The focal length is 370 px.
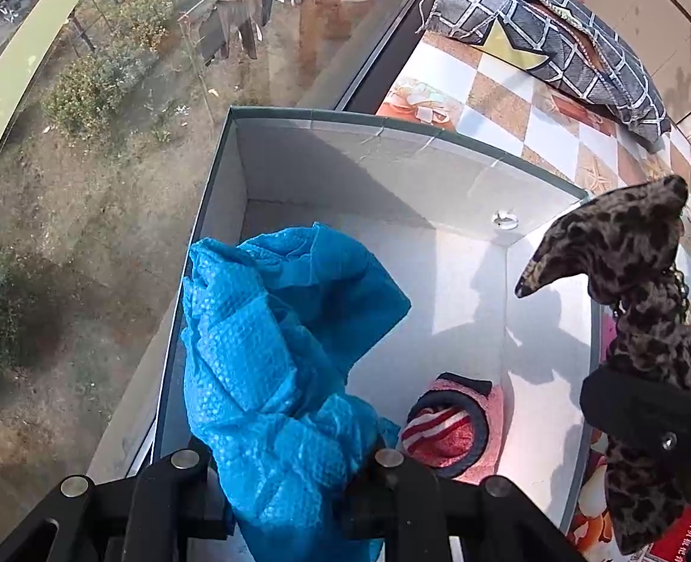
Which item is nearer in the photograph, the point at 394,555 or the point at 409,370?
the point at 394,555

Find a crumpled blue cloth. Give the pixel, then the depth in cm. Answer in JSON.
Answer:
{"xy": [275, 367], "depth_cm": 6.8}

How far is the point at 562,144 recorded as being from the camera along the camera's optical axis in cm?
31.2

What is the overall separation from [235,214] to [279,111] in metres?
0.074

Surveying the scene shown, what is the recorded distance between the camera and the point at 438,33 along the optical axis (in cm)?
32.2

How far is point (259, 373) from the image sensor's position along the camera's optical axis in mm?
67

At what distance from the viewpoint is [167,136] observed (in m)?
1.176

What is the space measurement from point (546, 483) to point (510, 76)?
37.3 cm

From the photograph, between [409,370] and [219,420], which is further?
[409,370]

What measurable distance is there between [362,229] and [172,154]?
1.191 m

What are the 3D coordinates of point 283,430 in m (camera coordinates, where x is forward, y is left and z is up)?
(0.062, 0.011, -0.027)

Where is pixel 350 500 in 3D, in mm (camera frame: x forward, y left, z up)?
(68, -3, -46)

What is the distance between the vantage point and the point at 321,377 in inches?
2.92

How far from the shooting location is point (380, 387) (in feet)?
0.754

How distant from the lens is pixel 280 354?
0.069 metres

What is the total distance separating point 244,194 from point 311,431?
19.1 cm

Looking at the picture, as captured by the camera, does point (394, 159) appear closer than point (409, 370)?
Yes

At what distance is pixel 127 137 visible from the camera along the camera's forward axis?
3.770ft
